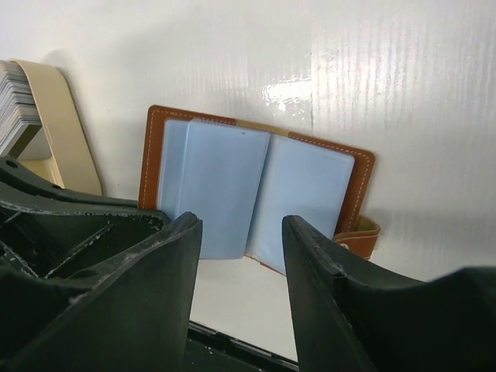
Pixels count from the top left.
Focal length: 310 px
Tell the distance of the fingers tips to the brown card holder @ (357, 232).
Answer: 7.8 cm
